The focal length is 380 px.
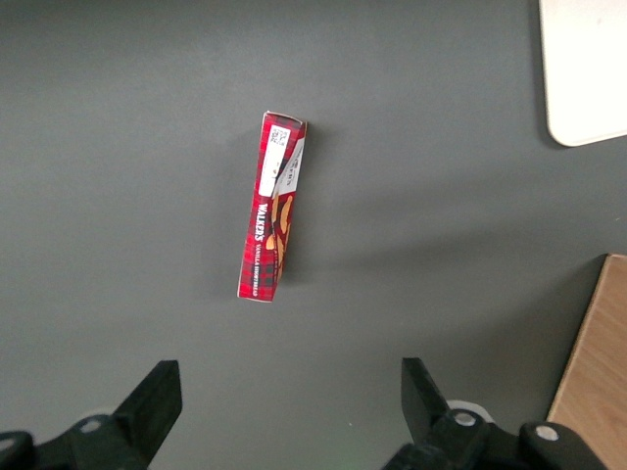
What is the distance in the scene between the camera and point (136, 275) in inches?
21.83

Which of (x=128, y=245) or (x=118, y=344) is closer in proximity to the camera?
(x=128, y=245)

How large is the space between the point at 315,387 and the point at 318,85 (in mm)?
446

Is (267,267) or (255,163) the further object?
(255,163)

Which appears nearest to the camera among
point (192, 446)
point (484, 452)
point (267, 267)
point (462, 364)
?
point (484, 452)

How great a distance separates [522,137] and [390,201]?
7.26 inches

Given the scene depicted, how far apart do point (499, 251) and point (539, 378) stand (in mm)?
227

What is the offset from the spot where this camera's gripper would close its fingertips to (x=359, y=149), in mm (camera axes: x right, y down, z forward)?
(68, -171, 331)

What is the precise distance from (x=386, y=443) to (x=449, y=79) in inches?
22.16

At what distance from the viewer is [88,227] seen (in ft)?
1.755

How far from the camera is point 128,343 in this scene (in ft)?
1.928

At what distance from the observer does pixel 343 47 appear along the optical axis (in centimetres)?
46.0

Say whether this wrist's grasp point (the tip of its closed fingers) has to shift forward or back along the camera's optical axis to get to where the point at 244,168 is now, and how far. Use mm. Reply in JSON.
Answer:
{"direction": "forward", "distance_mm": 343}

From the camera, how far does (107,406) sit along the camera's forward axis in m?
0.622

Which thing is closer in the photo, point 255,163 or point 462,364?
point 255,163

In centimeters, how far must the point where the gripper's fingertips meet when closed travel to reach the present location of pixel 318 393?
48.1

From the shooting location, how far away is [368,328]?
56.8cm

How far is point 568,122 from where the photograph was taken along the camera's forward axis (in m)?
0.475

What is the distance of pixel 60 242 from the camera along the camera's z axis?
542 mm

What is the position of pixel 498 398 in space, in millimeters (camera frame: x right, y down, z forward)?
(288, 251, 599)

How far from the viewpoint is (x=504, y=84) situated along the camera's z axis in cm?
46.6

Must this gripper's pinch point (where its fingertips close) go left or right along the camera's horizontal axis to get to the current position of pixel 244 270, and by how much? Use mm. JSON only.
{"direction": "left", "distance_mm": 73}

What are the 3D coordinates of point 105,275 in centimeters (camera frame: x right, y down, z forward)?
(-31.0, 5.2, 55.6)

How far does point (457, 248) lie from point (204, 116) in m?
0.383

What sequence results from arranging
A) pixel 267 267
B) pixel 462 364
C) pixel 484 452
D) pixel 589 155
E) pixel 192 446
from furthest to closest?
pixel 192 446 → pixel 462 364 → pixel 589 155 → pixel 267 267 → pixel 484 452

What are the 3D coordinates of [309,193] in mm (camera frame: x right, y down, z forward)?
(-10, -63, 513)

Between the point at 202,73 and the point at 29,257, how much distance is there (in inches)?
14.51
